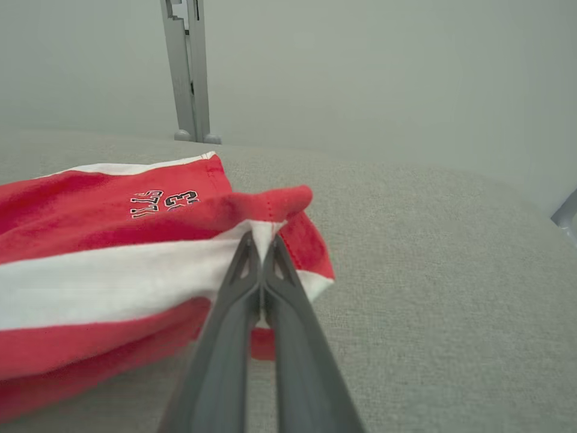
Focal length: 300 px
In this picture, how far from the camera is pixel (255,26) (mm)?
Around 547 millimeters.

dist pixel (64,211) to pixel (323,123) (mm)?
About 557 millimeters apart.

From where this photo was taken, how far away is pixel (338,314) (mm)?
It's roughly 220 millimeters from the lens.

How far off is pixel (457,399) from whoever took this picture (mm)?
The depth is 193 millimeters.

